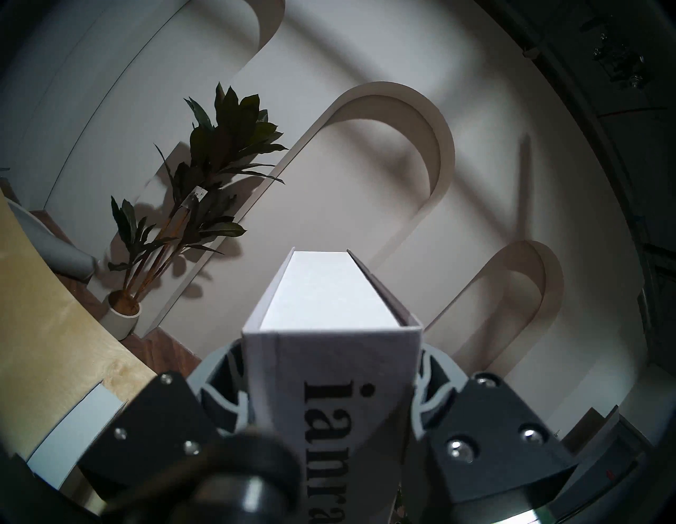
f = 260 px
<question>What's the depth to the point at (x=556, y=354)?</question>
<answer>1673 mm.</answer>
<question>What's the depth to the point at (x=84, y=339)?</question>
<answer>499 mm.</answer>
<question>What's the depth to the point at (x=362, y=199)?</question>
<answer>1580 mm.</answer>
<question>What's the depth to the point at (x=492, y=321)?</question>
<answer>1792 mm.</answer>
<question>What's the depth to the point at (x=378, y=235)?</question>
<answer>1625 mm.</answer>
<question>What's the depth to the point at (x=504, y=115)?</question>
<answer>1339 mm.</answer>
